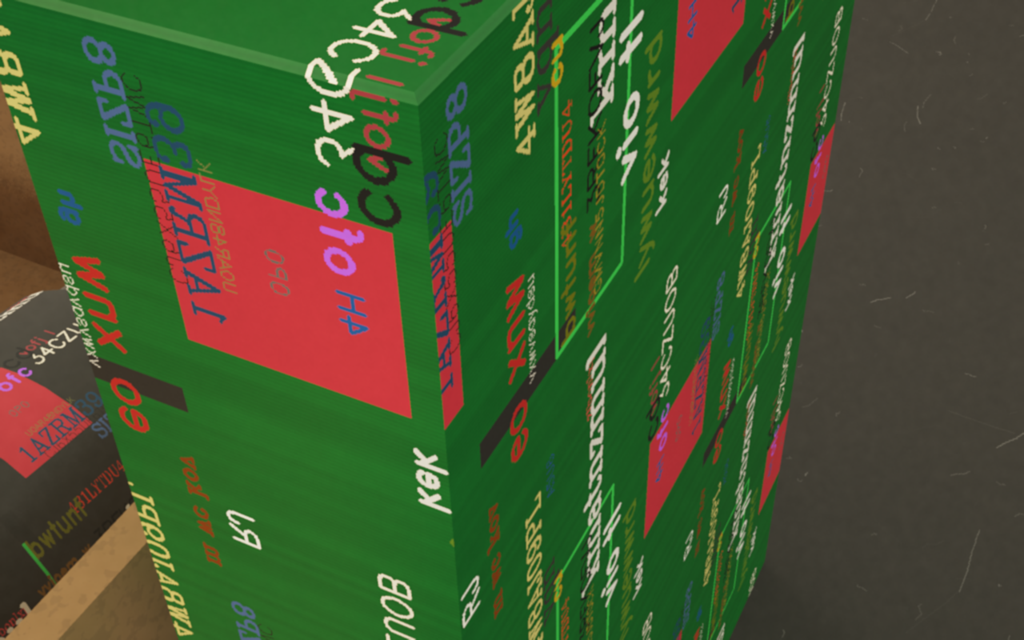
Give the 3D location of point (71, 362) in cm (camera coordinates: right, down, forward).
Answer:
(-9.9, 0.9, 30.3)

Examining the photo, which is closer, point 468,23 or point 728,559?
point 468,23

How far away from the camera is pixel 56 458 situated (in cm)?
28.5

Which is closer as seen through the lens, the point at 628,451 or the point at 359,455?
the point at 359,455

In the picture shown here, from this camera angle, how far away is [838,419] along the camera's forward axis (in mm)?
473

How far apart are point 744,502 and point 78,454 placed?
17.0cm

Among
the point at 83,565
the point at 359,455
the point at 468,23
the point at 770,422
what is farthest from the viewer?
the point at 770,422

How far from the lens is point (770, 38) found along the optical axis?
237 mm

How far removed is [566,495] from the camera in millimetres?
204

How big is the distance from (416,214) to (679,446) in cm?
14.4

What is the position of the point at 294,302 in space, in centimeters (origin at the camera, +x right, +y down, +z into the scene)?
(-2.4, -0.2, 15.0)

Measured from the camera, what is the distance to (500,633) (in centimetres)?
19.3

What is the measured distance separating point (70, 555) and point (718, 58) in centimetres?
16.6

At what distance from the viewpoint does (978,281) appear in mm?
527

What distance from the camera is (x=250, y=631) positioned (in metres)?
0.205

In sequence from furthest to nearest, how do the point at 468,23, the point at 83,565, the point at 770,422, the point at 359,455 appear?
1. the point at 770,422
2. the point at 83,565
3. the point at 359,455
4. the point at 468,23

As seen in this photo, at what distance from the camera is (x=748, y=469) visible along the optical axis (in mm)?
348

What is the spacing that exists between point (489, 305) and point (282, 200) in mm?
27

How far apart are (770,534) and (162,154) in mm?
327

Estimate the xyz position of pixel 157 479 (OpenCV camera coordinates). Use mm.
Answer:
(-50, 22, 189)

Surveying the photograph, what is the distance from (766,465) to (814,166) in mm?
98

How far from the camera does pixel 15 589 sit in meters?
0.267
